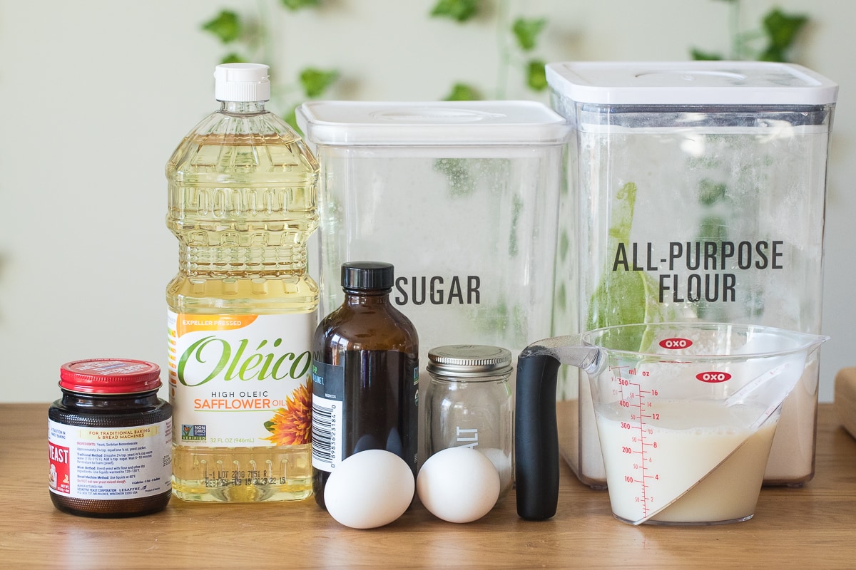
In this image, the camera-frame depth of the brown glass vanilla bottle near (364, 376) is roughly 849 millimeters.
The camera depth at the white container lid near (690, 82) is 931 millimeters.
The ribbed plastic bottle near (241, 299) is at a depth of 884 millimeters.
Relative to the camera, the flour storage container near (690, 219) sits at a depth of 899 millimeters.
